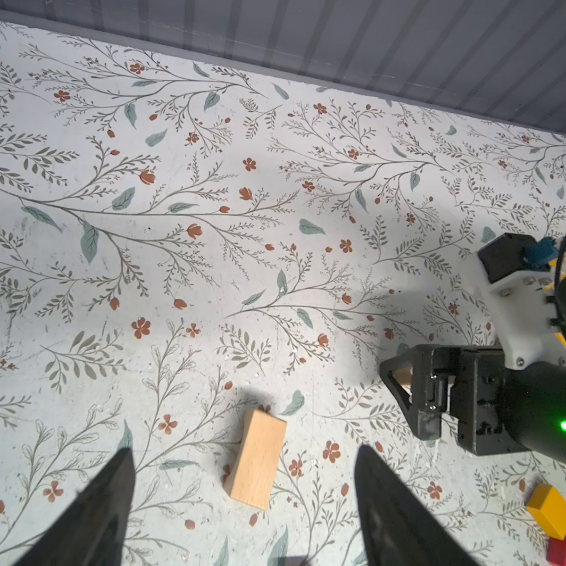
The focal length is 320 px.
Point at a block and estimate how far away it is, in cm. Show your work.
Location: (251, 478)
Opposite edges: (239, 453), (277, 465)
Apparent size = √((277 - 239)² + (465 - 453)²) = 40 px
Actual size ≈ 3.1 cm
Depth = focal length × actual size / apparent size = 320 × 3.1 / 40 = 24.8 cm
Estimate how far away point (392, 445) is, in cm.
29.8
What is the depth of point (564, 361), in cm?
22.9
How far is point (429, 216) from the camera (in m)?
0.411
